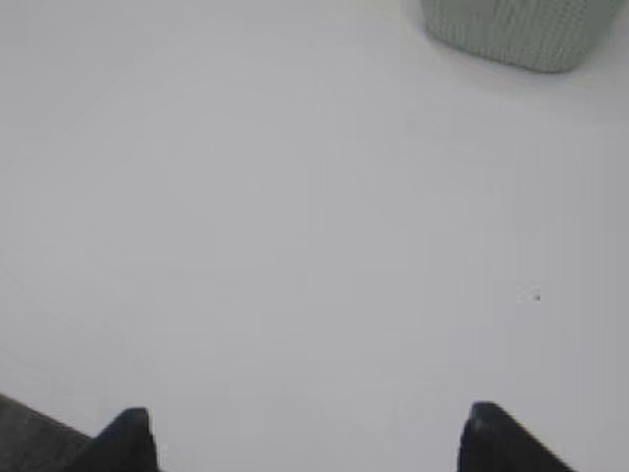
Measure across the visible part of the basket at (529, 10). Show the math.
Real size: about 12.6 cm
Opposite edges: (424, 13), (616, 13)
Apparent size = 616 - 424 = 192 px
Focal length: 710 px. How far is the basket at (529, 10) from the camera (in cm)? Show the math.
Distance = focal length * real size / apparent size = 710 * 12.6 / 192 = 46.6 cm
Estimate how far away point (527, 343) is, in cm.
40.2
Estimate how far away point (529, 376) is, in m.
0.391
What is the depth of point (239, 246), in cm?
43.4
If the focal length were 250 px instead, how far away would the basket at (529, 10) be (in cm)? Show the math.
Distance = focal length * real size / apparent size = 250 * 12.6 / 192 = 16.4 cm
